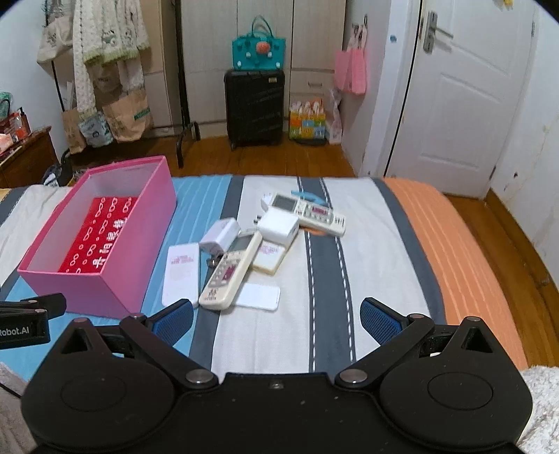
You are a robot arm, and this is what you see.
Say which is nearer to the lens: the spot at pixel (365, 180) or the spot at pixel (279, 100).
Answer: the spot at pixel (365, 180)
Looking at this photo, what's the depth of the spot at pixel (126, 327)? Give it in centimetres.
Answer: approx. 7.7 cm
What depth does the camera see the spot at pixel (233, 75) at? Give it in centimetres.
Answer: approx. 127.7 cm
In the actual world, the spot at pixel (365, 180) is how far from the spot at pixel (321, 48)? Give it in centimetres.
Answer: approx. 139.1 cm
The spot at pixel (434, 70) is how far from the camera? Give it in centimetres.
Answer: approx. 87.3 cm
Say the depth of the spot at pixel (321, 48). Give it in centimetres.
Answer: approx. 135.5 cm
